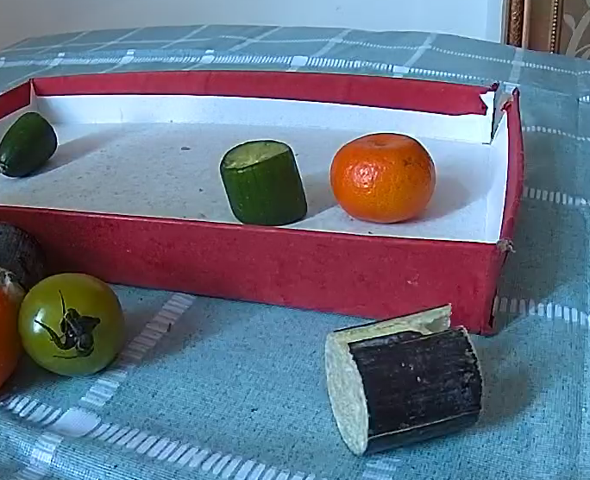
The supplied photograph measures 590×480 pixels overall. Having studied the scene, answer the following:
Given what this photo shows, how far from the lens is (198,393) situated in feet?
0.619

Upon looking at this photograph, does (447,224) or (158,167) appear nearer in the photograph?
(447,224)

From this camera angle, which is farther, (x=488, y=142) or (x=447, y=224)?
(x=488, y=142)

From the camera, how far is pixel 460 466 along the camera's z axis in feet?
0.517

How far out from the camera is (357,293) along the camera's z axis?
0.212 m

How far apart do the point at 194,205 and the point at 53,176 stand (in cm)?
9.6

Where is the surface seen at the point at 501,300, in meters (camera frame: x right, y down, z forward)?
(0.075, 0.021, 0.226)

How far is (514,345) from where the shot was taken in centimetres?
20.3

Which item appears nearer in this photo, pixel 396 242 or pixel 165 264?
pixel 396 242

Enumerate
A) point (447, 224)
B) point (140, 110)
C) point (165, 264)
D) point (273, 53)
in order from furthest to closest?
point (273, 53) > point (140, 110) > point (447, 224) > point (165, 264)

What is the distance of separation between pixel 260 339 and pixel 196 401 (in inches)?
1.35

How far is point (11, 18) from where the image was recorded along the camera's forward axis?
93.8cm

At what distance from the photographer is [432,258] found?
0.649 ft

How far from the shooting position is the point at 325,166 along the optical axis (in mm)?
330

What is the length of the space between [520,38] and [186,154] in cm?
62.2

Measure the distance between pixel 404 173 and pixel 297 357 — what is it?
99 millimetres

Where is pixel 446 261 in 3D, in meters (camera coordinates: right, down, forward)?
(0.047, 0.006, 0.197)

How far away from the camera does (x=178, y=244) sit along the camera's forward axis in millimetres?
220

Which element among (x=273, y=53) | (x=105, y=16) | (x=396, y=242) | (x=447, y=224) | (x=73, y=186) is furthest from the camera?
(x=105, y=16)

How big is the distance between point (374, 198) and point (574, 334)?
9.9 cm

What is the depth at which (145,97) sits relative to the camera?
401 millimetres

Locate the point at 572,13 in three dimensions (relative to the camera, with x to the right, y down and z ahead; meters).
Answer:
(0.370, -0.320, 0.784)

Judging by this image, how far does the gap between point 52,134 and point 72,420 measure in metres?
0.213
